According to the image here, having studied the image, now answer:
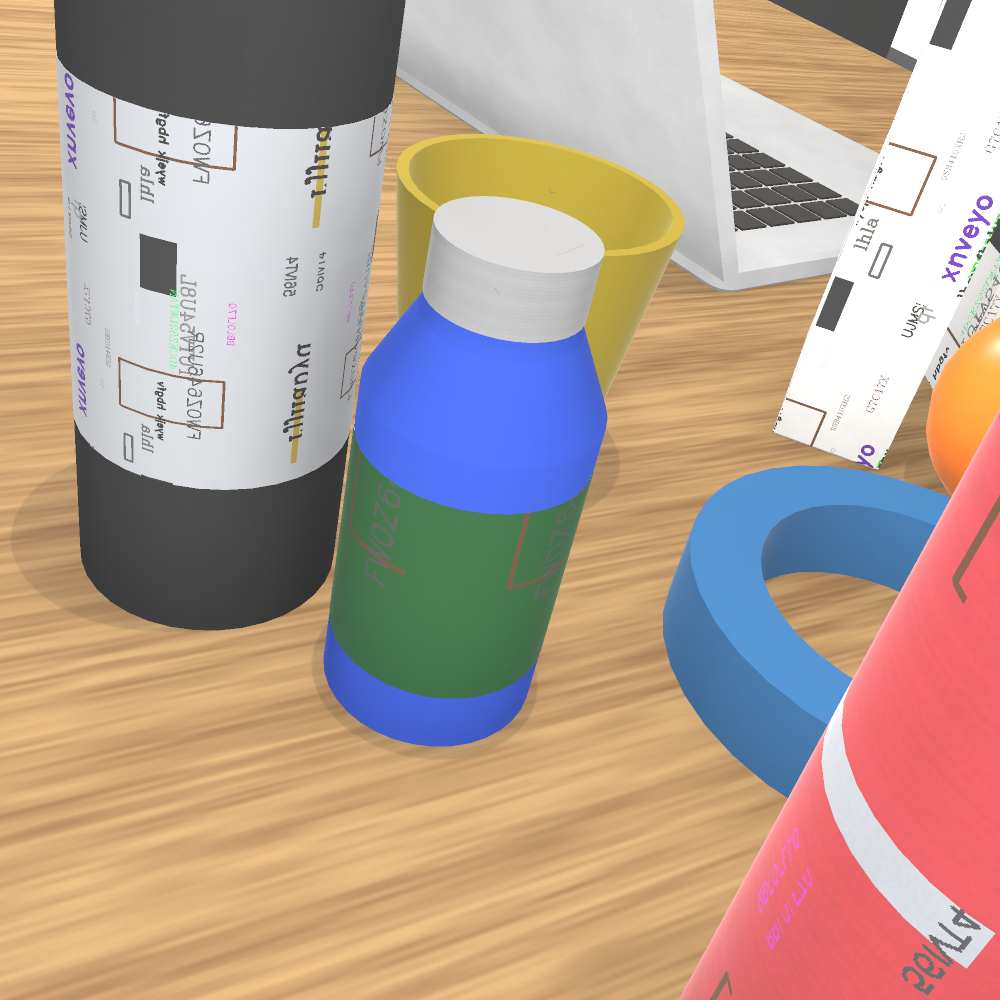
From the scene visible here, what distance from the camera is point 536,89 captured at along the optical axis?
1.550 feet

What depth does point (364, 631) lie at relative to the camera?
0.725 ft

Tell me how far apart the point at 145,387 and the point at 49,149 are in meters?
0.279

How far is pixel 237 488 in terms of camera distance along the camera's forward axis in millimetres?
225

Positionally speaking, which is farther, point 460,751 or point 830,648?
point 830,648

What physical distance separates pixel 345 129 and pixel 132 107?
3.5 cm

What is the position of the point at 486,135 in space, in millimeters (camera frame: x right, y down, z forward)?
(-4, -100, 303)

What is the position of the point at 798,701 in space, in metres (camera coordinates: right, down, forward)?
(0.062, 0.042, 0.230)

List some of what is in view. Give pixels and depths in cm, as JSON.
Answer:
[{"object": "laptop", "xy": [649, 121], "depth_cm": 41.2}]

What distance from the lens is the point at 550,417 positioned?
0.191 meters

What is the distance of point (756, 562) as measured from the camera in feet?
0.873

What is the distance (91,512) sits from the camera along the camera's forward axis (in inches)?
9.41

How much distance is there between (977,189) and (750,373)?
109 millimetres

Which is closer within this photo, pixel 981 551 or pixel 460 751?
pixel 981 551

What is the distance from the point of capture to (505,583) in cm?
20.8

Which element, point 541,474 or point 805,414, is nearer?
point 541,474

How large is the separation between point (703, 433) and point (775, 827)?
0.698 feet

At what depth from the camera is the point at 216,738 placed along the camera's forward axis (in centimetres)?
22.4
